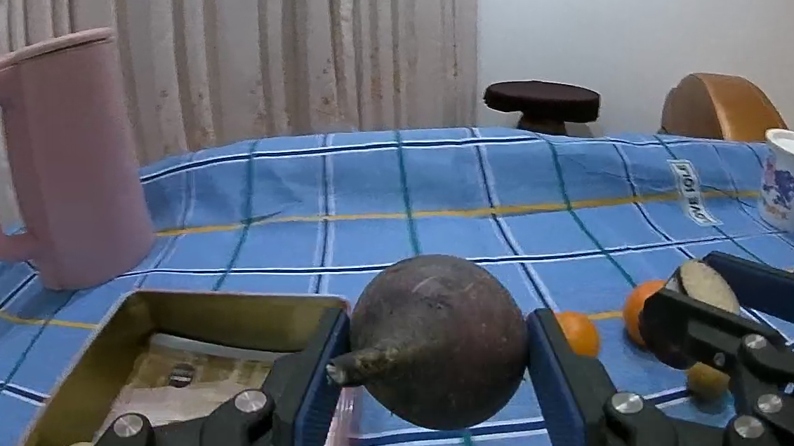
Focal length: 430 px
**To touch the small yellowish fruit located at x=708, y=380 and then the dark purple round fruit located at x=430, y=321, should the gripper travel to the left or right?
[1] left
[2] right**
1

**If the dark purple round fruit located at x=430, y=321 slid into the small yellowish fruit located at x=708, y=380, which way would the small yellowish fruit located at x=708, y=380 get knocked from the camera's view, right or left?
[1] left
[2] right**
2

